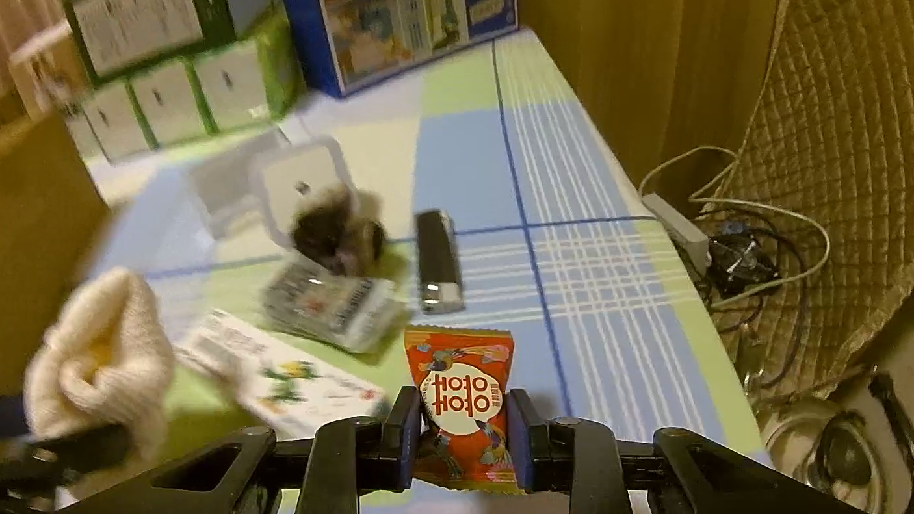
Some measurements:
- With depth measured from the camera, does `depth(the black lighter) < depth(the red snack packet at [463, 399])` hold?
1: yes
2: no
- 2
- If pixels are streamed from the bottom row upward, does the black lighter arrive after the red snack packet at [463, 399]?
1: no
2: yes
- 2
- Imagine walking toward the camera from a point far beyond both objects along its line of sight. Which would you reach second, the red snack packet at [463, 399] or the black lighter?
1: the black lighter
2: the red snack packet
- 2
